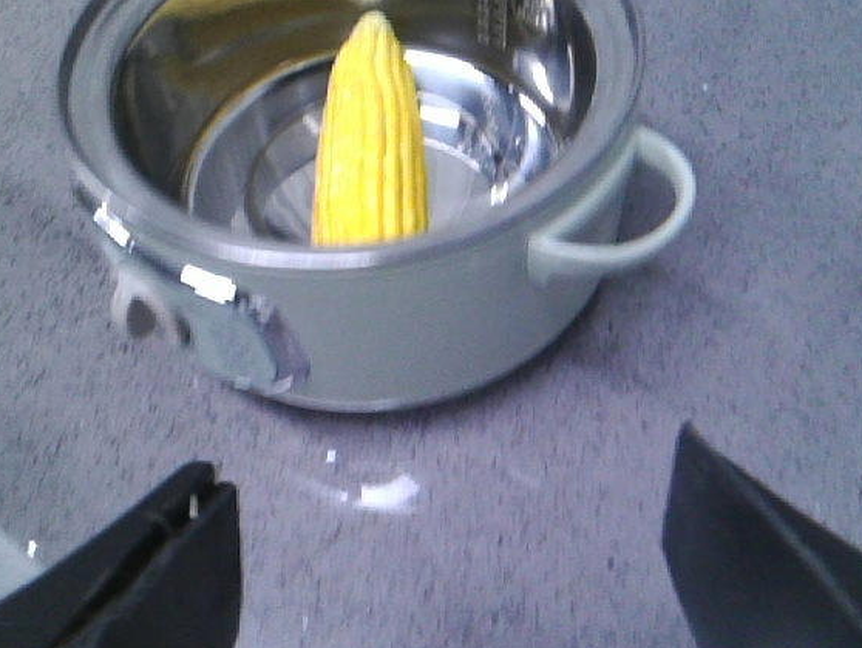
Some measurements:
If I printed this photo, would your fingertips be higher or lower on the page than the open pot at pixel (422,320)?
lower

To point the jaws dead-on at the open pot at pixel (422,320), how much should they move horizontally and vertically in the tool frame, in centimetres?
0.8 cm left, then 3.4 cm down

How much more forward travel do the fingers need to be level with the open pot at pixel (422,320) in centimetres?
16.1 cm

